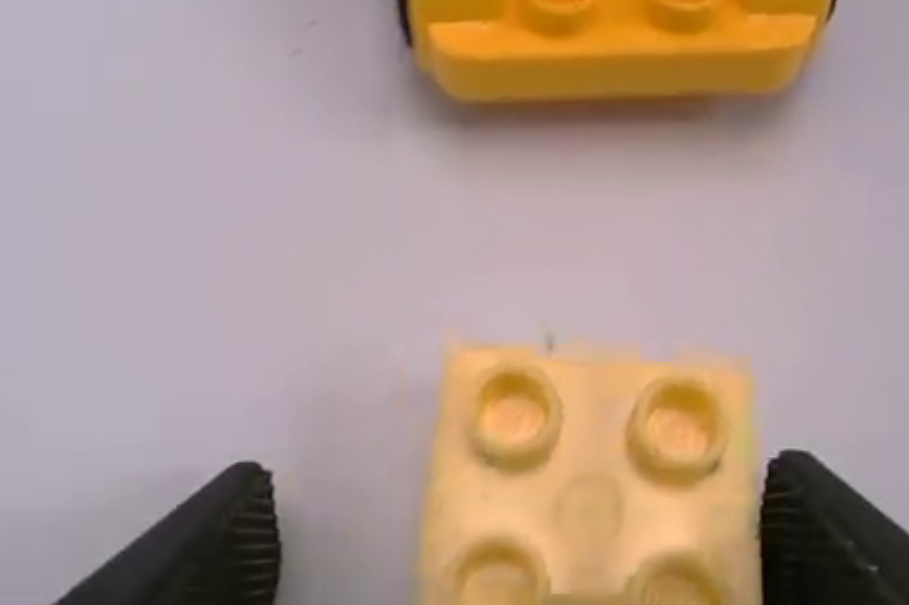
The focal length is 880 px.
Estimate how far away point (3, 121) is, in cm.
13.2
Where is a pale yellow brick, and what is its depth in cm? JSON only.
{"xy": [588, 505], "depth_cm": 8.3}
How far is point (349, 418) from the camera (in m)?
0.11
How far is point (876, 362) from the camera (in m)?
0.11
